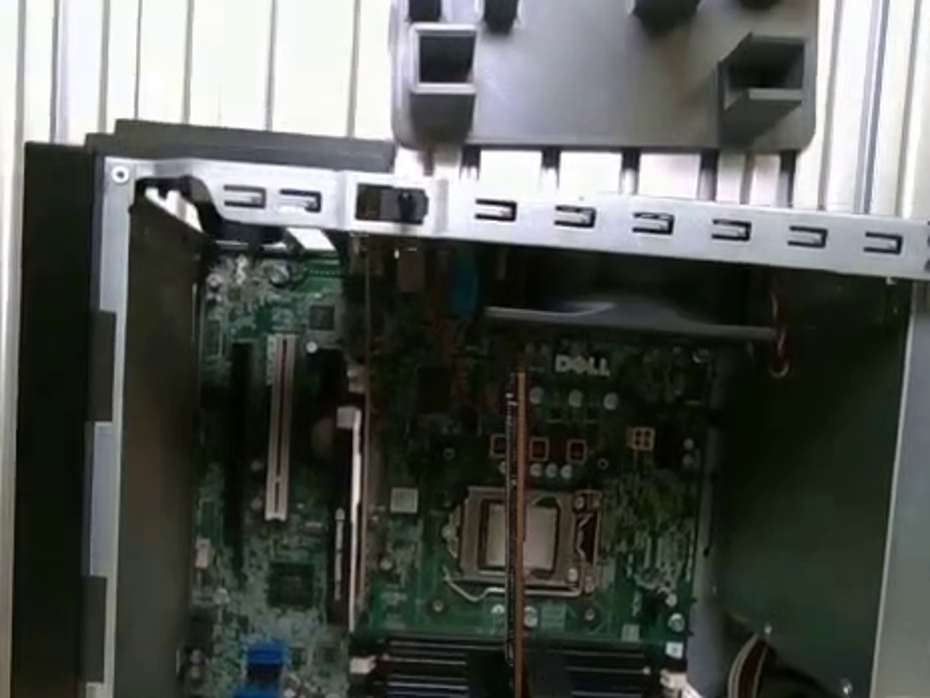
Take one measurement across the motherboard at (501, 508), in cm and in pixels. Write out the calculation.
Physical size ≈ 24.4 cm
Edge pixels: (197, 498), (700, 516)
Size in pixels = sqrt((700 - 197)^2 + (516 - 498)^2) = 503 px
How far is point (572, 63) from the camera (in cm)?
37.6
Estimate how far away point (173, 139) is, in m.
0.239
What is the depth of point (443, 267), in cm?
35.4
